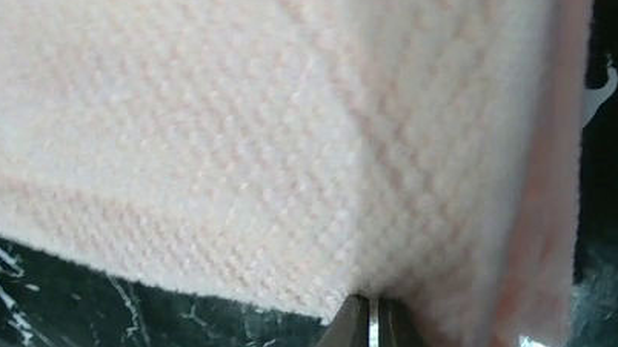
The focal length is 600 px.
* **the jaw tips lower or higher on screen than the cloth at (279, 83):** Lower.
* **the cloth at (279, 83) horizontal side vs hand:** Left.
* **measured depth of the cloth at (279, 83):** 116 mm.
